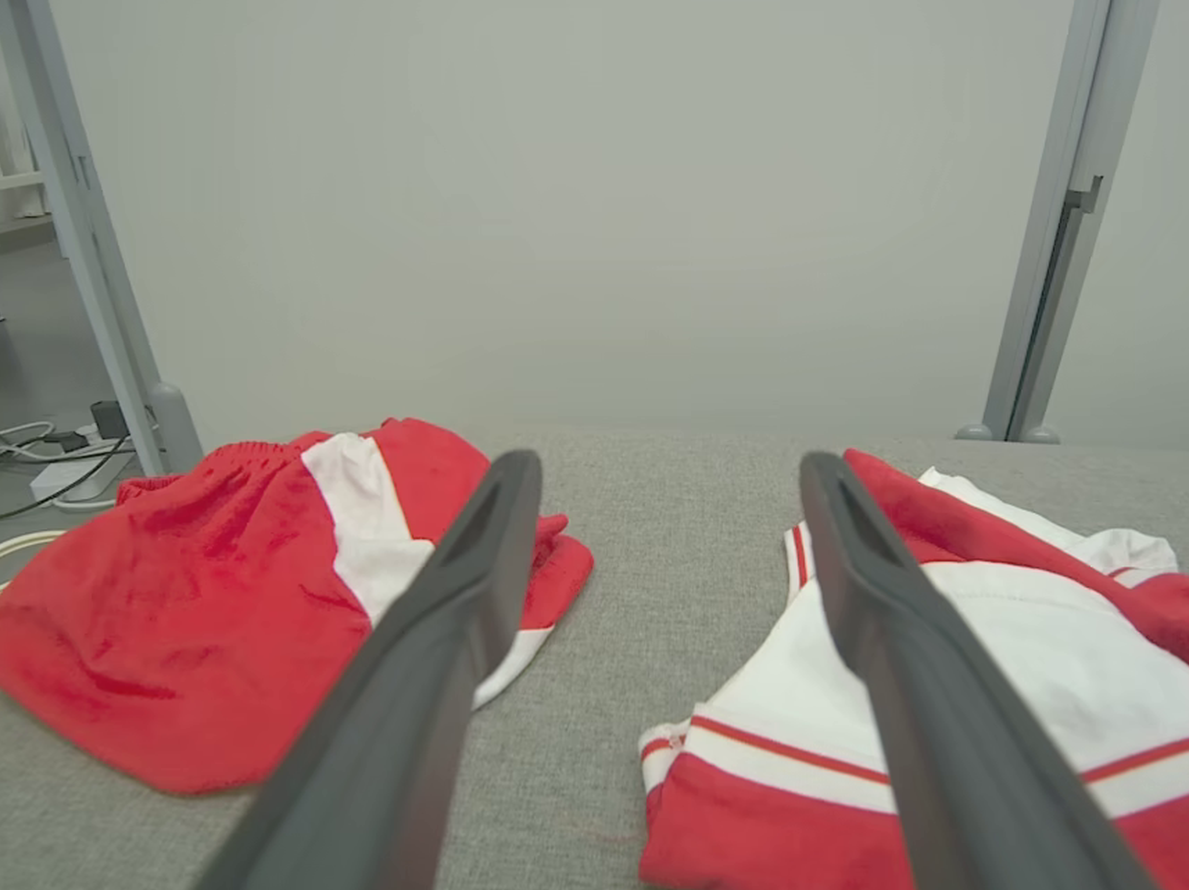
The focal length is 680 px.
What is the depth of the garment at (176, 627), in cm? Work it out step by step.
Actual size ≈ 14.6 cm
Opposite edges: (87, 749), (318, 435)
Apparent size = √((318 - 87)² + (749 - 435)²) = 390 px
Depth = focal length × actual size / apparent size = 680 × 14.6 / 390 = 25.5 cm
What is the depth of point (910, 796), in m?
0.064
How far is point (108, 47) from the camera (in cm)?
62.9
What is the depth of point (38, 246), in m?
2.377
